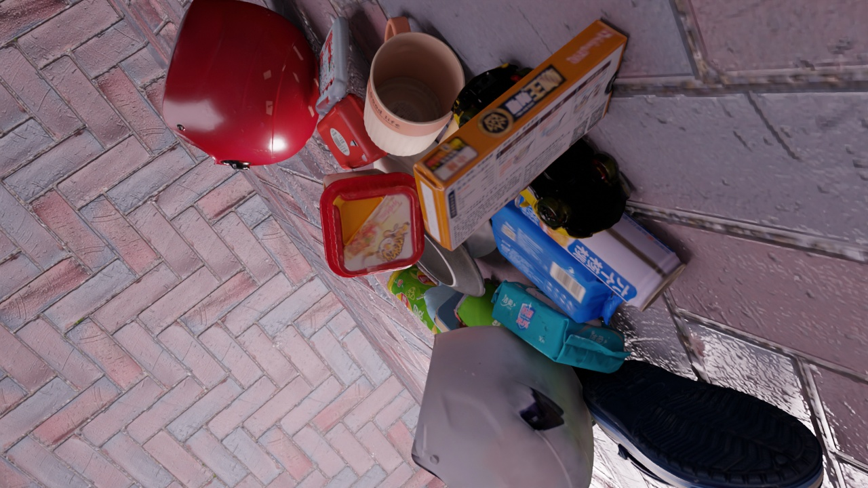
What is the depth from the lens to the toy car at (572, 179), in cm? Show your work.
Opposite edges: (474, 76), (613, 225)
Real size across the view ≈ 15.4 cm
Apparent size = √((613 - 474)² + (225 - 76)²) = 204 px
Focal length ≈ 620 px
Distance = focal length · real size / apparent size = 620 · 15.4 / 204 = 46.8 cm
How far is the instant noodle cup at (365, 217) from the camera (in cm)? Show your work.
Opposite edges: (371, 169), (371, 274)
Real size across the view ≈ 12.3 cm
Apparent size = 274 - 169 = 105 px
Distance = focal length · real size / apparent size = 620 · 12.3 / 105 = 72.6 cm
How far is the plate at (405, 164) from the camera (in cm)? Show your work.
Opposite edges: (387, 155), (492, 251)
Real size across the view ≈ 18.0 cm
Apparent size = √((492 - 387)² + (251 - 155)²) = 142 px
Distance = focal length · real size / apparent size = 620 · 18.0 / 142 = 78.6 cm
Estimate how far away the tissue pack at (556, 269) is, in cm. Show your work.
Opposite edges: (493, 215), (609, 320)
Real size across the view ≈ 14.5 cm
Apparent size = √((609 - 493)² + (320 - 215)²) = 156 px
Distance = focal length · real size / apparent size = 620 · 14.5 / 156 = 57.6 cm
